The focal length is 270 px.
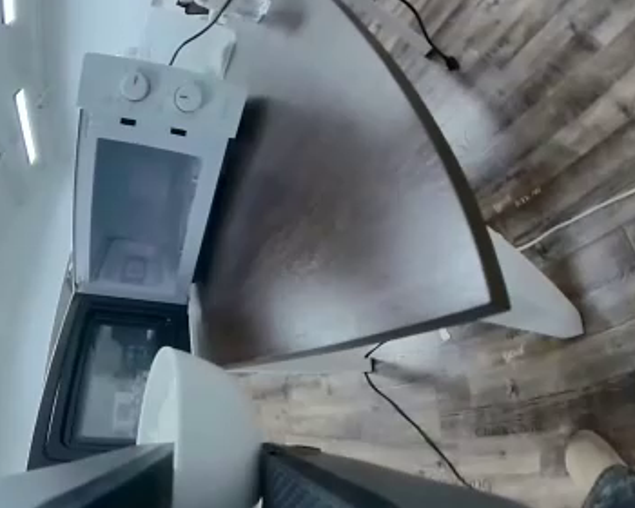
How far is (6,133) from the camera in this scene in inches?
87.85

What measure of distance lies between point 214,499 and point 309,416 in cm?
136.8

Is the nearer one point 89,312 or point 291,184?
point 291,184

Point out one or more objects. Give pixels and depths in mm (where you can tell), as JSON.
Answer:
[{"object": "microwave", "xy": [146, 195]}, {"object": "bowl", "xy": [202, 456], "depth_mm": 73}]

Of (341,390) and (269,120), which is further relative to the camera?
(341,390)

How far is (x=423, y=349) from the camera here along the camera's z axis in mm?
908

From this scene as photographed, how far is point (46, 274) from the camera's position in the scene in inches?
109.15

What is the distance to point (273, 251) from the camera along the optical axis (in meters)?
0.265

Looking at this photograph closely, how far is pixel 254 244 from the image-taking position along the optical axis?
30.4 centimetres

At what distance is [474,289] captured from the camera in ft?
0.371

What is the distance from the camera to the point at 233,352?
301 millimetres

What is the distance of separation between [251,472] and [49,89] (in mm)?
5379

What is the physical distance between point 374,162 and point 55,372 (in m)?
0.457

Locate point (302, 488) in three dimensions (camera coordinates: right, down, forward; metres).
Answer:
(0.001, 0.070, 0.067)

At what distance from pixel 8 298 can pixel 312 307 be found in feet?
15.235

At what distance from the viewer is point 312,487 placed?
0.064 m

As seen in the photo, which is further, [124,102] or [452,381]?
[452,381]

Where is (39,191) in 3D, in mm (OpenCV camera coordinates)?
(-4479, -1356, 3102)
